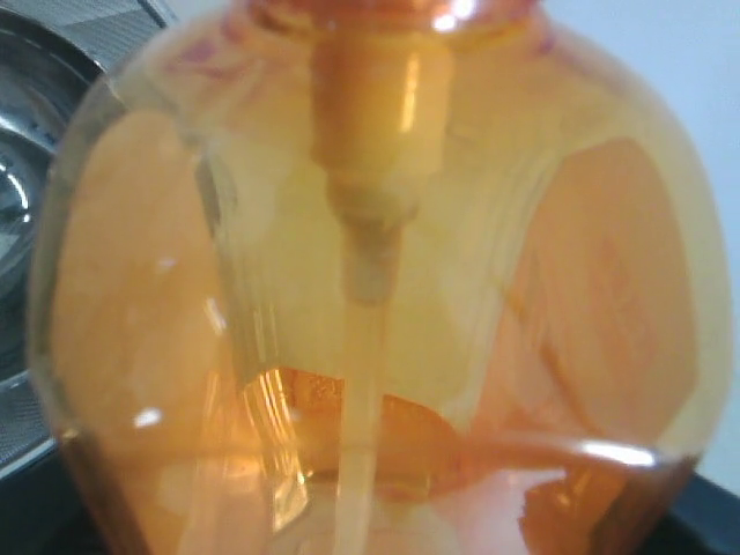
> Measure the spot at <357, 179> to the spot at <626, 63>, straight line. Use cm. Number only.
16.1
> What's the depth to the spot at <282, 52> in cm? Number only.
33.5
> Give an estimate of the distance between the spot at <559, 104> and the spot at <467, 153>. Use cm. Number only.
6.2
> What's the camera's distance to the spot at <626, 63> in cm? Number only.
31.7
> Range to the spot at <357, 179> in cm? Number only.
31.6
